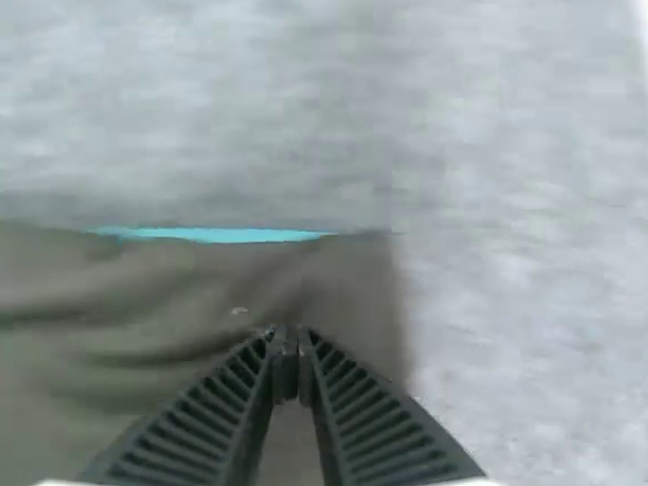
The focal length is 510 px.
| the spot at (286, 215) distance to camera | 19.4 cm. |
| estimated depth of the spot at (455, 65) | 22.6 cm. |
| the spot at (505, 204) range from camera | 22.8 cm. |
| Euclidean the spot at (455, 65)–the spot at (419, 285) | 9.9 cm. |
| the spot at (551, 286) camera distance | 23.2 cm. |
